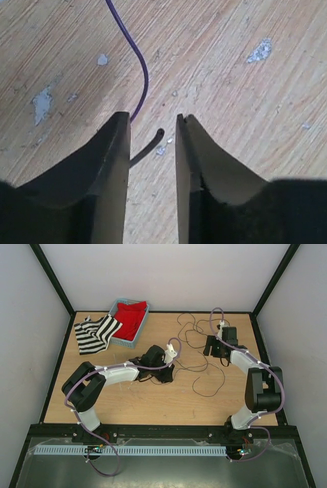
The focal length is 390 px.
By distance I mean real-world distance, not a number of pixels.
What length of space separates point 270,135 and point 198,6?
0.08m

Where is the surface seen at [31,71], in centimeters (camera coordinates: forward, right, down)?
(17.7, -6.1, -2.4)

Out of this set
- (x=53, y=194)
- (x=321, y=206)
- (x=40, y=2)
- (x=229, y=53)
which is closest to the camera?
(x=321, y=206)

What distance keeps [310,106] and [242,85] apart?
4.6 cm

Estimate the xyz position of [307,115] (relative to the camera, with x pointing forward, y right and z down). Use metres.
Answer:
(0.227, 0.081, -0.005)

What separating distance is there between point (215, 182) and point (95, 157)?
0.03 metres

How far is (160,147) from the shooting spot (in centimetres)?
20.4

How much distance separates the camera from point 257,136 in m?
0.22

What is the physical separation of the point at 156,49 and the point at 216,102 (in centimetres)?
4.3

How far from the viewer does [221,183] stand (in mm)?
83

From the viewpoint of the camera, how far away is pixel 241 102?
213mm

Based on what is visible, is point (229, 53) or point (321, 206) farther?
point (229, 53)

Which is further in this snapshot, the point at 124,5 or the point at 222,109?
the point at 222,109

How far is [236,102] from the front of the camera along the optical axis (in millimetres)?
212

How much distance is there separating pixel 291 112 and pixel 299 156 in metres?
0.03

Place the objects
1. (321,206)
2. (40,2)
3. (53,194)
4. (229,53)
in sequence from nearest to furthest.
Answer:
1. (321,206)
2. (53,194)
3. (40,2)
4. (229,53)

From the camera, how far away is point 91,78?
0.19 meters

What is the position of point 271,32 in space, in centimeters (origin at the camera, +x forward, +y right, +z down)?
(21.0, 5.8, -4.9)

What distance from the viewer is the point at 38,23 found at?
17.3cm

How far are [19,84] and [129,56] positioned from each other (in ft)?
0.17

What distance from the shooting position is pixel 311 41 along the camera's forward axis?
218 mm

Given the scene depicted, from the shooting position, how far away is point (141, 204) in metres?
0.21

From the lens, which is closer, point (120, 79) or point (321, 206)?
point (321, 206)
